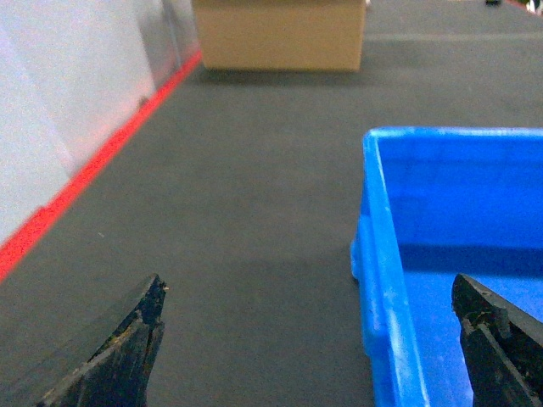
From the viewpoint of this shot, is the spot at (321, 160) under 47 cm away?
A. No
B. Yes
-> A. No
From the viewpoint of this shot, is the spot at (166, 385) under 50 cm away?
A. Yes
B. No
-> A. Yes
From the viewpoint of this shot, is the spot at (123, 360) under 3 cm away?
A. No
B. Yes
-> A. No
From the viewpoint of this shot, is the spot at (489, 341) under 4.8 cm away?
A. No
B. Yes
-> A. No
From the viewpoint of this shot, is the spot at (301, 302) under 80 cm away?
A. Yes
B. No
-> A. Yes
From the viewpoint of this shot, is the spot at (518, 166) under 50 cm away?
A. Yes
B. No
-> A. Yes
